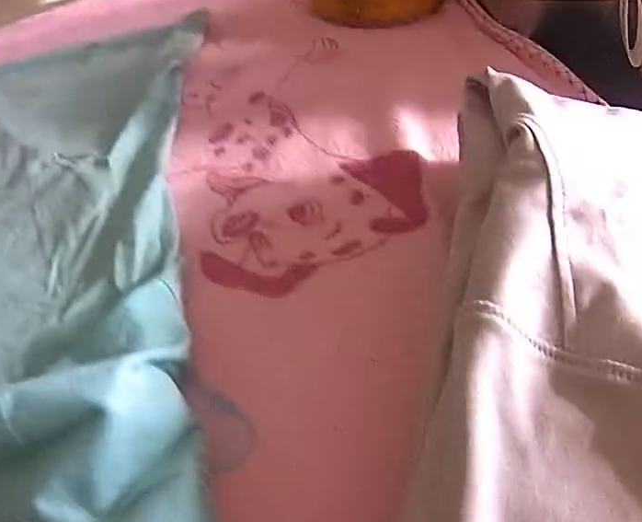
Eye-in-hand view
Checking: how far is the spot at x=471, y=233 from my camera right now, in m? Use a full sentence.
The z-distance from the camera to the spot at x=471, y=233 is 0.212 m.
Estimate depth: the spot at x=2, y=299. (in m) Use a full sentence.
Looking through the camera, the spot at x=2, y=299 is about 0.275 m away.
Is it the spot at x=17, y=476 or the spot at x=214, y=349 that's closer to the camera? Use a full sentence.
Depth-wise, of the spot at x=17, y=476 and the spot at x=214, y=349, the nearer is the spot at x=17, y=476.
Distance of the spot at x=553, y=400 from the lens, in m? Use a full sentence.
In camera coordinates, the spot at x=553, y=400 has a depth of 0.166 m.
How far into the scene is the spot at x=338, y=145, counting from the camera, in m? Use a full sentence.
In this image, the depth of the spot at x=338, y=145 is roughly 0.328 m.
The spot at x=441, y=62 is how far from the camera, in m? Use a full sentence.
The spot at x=441, y=62 appears at a camera distance of 0.377 m.
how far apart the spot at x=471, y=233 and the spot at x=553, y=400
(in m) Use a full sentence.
The direct distance between the spot at x=471, y=233 and the spot at x=553, y=400 works out to 0.064 m.
